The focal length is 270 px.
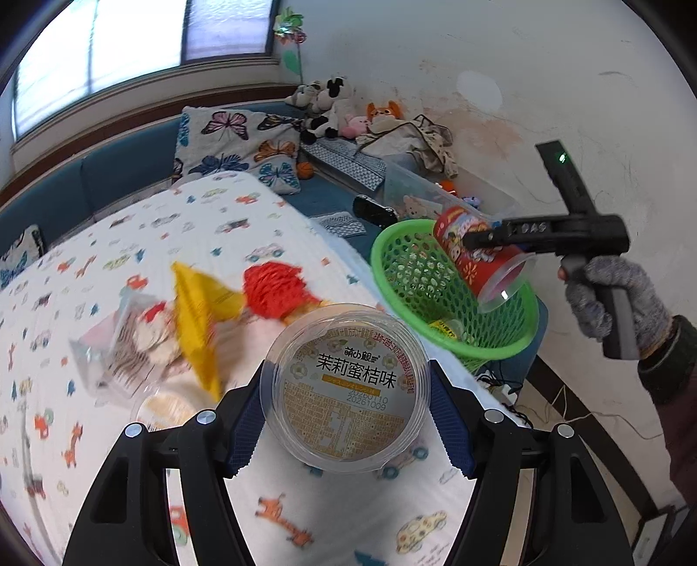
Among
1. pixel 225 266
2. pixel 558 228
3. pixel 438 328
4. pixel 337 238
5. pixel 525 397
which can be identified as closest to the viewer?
pixel 558 228

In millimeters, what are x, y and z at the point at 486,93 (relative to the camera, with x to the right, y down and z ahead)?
(496, -723, 654)

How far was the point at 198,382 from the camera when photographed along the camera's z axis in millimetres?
202

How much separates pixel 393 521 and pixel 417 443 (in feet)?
0.24

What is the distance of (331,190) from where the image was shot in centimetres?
112.5

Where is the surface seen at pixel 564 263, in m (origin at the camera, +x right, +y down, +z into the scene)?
(0.208, -0.032, 0.194)

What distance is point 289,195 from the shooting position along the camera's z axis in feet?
3.45

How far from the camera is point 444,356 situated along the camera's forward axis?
10.34 inches

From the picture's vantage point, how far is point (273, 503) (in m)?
0.15

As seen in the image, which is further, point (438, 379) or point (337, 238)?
point (337, 238)

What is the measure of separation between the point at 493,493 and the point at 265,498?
7.16 inches

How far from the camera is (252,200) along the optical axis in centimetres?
42.1

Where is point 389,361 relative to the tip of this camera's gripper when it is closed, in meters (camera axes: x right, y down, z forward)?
(0.017, -0.008, -0.024)

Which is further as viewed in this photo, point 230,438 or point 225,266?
point 225,266

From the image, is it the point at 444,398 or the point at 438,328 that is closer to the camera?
the point at 444,398

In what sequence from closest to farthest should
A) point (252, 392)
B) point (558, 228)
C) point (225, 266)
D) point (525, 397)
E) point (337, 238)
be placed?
point (252, 392), point (558, 228), point (225, 266), point (337, 238), point (525, 397)

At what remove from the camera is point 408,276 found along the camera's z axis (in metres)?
0.50

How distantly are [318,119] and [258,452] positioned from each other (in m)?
1.37

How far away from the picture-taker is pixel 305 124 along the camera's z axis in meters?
1.15

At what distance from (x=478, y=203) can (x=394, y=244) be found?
0.64m

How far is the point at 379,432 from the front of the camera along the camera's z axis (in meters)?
0.10

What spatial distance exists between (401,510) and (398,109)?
4.239 ft

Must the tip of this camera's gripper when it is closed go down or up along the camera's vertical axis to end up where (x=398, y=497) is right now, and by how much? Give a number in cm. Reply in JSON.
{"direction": "down", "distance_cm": 12.5}

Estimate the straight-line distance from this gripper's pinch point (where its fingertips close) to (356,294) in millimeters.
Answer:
179

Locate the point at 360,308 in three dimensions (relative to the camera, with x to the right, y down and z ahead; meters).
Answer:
(0.005, 0.005, 0.110)

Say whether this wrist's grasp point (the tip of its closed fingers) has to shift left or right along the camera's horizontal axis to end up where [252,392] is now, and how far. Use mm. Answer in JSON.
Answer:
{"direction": "left", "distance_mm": 34}

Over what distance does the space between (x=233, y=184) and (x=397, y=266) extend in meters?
0.35
